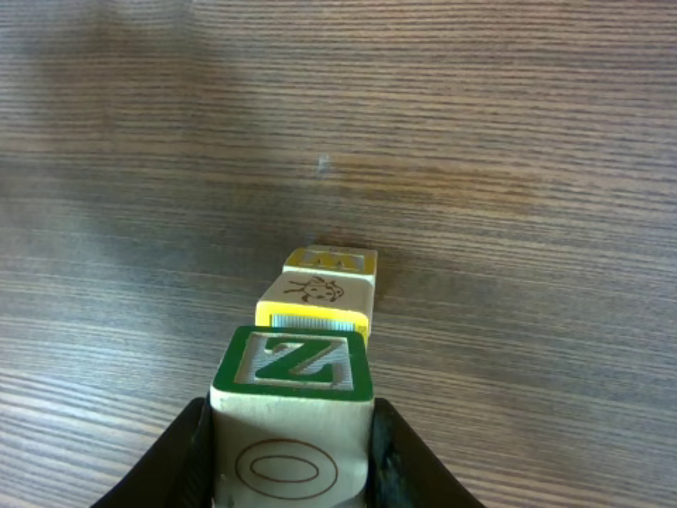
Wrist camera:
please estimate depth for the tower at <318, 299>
122 mm, roughly.
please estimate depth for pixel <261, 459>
82 mm, roughly.
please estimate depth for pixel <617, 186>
190 mm, roughly.
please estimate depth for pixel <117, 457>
245 mm, roughly.
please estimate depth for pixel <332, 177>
200 mm, roughly.
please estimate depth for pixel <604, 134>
186 mm, roughly.
